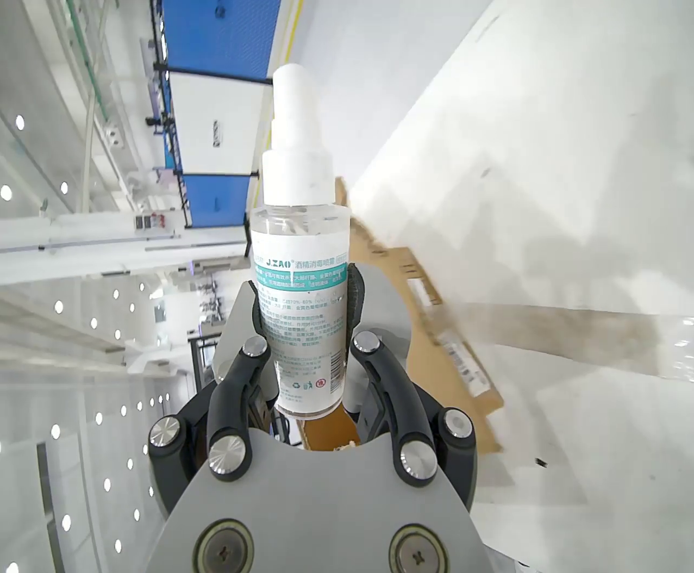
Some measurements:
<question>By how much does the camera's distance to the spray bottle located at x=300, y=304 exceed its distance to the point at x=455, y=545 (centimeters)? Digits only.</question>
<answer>5.1</answer>
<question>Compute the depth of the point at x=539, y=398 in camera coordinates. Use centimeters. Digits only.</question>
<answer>26.6</answer>
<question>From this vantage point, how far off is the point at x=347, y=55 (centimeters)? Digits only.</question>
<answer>153.9</answer>
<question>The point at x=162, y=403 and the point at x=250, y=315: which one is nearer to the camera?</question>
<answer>point at x=250, y=315</answer>
